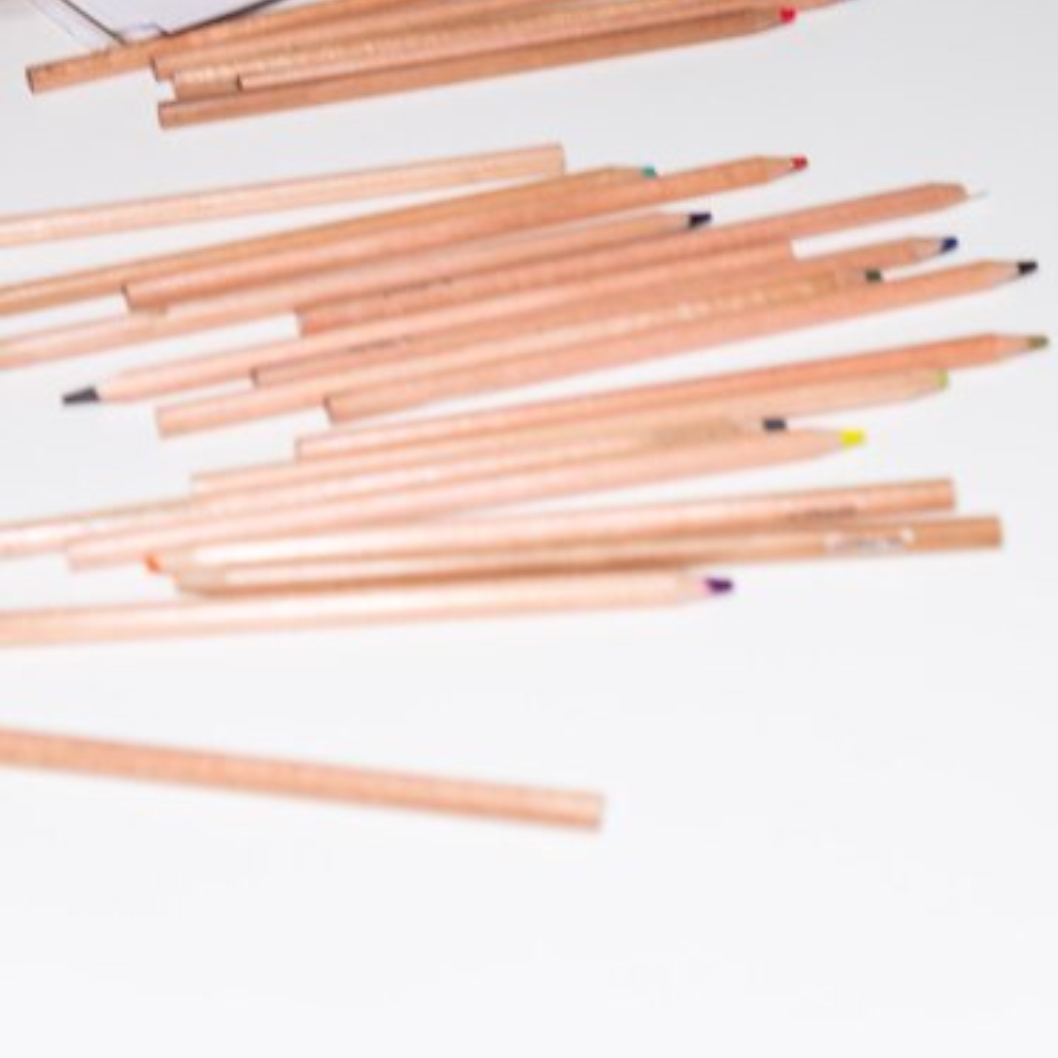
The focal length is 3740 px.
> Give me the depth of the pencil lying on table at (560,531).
79.9 cm
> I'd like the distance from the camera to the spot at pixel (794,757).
76.6 cm
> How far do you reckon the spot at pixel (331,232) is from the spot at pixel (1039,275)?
16.5 cm
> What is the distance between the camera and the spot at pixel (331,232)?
87.6 cm
